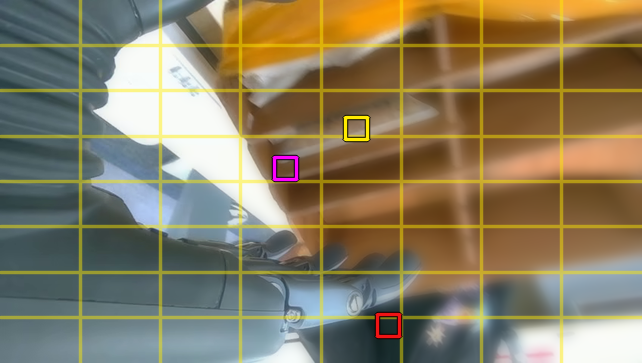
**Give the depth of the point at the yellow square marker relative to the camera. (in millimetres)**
161

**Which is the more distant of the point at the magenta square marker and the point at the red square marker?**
point at the red square marker

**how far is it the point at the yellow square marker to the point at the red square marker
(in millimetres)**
578

